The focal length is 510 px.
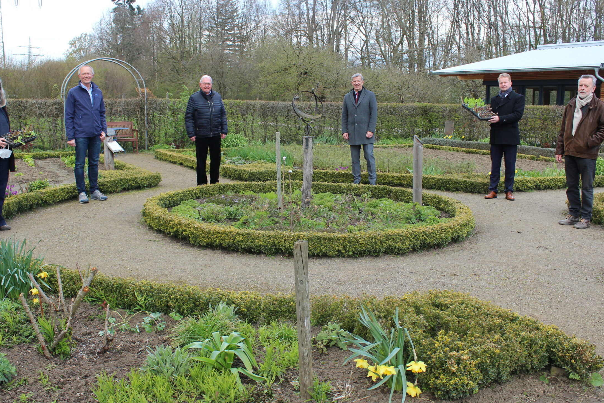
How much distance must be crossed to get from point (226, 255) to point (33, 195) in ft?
11.9

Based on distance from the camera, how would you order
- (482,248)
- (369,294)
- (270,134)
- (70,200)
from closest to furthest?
(369,294) < (482,248) < (70,200) < (270,134)

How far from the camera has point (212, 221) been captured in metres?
6.33

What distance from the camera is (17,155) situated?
12.1 meters

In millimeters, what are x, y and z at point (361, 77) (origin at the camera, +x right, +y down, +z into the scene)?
(936, -1943, 7952)

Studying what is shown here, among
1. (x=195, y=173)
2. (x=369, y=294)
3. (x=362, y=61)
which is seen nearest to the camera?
(x=369, y=294)

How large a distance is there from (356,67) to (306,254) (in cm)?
2318

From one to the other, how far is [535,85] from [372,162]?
15940 mm

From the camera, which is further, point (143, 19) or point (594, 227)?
point (143, 19)

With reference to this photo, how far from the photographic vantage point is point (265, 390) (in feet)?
8.90

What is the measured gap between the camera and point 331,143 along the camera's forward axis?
1502 cm

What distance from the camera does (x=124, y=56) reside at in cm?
3396

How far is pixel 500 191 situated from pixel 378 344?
6.37 m

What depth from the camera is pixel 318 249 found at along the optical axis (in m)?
5.26

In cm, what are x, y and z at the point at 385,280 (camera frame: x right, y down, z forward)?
(75, 71, 459)

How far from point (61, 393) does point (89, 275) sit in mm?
873

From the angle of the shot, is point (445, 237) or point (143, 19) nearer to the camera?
point (445, 237)

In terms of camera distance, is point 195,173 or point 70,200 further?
point 195,173

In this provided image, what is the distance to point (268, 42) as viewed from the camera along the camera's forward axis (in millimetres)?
25960

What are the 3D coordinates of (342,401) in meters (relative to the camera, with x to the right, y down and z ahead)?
(0.21, 1.06, 2.69)

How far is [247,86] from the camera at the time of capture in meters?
28.4

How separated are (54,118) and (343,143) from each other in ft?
27.4

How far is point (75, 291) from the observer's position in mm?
4013
